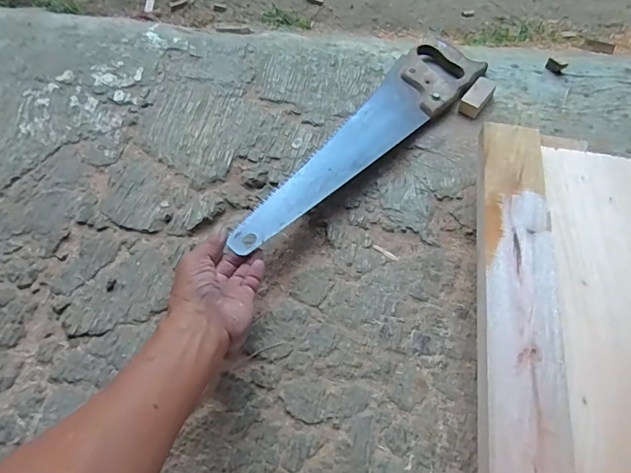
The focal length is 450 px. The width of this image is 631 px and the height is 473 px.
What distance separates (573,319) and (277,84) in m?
0.546

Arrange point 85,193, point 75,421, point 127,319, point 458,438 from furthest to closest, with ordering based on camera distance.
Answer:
point 85,193
point 127,319
point 458,438
point 75,421

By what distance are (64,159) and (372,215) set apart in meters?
0.446

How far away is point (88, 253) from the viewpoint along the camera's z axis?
594mm

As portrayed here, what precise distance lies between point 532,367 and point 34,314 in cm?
55.6

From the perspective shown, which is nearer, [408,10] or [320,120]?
[320,120]

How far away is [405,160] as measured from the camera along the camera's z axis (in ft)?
2.145

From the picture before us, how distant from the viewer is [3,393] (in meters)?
0.518

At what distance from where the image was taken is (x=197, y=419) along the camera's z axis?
487mm

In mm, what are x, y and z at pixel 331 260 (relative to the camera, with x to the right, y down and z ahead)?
(22, 31, 585)

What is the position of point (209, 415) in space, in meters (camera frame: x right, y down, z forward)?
(-0.112, 0.190, 0.490)

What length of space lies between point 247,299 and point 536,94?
57.0cm

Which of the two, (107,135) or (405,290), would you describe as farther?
(107,135)

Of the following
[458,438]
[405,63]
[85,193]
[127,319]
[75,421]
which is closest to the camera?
[75,421]

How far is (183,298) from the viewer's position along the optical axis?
42.1 cm

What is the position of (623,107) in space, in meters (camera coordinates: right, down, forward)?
(0.492, -0.207, 0.698)

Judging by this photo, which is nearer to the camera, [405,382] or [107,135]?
[405,382]

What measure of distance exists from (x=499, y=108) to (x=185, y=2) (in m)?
0.745

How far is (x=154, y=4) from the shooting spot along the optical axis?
1038mm

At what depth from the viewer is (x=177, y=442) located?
0.479m

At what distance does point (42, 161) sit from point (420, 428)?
61.7cm

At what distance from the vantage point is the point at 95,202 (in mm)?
634

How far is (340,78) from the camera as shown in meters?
0.742
